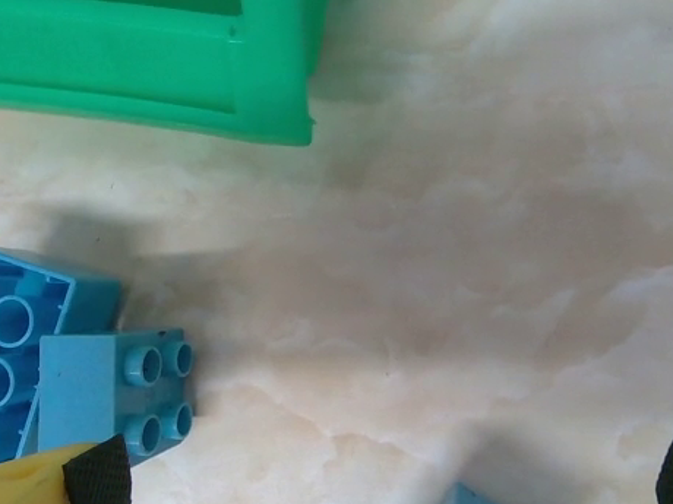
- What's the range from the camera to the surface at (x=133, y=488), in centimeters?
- I'd say 16.4 cm.
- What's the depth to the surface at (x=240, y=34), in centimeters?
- It's about 11.6 cm away.
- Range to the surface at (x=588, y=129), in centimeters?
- Looks like 14.3 cm.
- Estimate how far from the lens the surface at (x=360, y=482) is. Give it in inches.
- I'd say 5.9 in.
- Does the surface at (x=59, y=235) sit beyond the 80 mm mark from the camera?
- Yep.
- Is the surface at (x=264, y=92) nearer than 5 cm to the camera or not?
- Nope.
